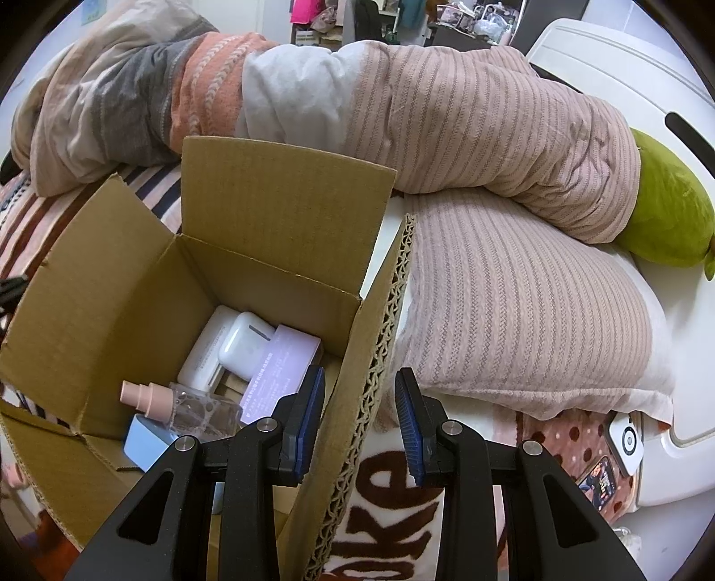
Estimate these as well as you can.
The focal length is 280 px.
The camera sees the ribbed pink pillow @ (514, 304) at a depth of 7.4 inches.
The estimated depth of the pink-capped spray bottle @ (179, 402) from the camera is 5.7 inches.
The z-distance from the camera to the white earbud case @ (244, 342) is 8.1 inches.
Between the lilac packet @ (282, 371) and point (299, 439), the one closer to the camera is point (299, 439).
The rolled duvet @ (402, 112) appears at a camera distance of 8.9 inches.
